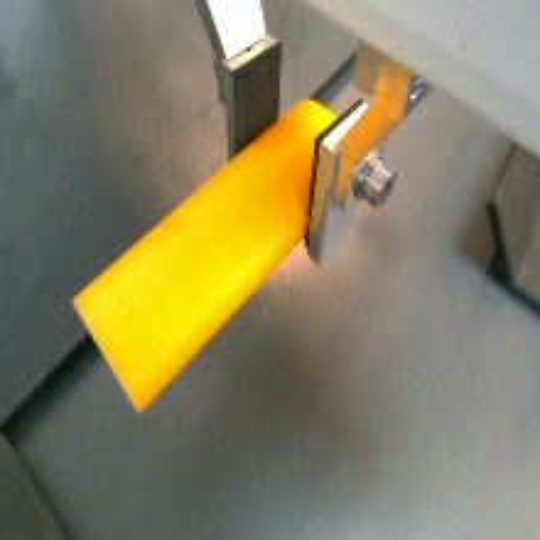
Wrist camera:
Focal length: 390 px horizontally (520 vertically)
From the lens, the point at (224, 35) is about 0.129 meters away.
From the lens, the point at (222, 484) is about 0.159 meters away.
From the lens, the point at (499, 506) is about 0.160 meters away.
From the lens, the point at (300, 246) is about 0.217 meters away.
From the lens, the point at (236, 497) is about 0.157 meters away.
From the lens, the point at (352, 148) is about 0.114 meters away.
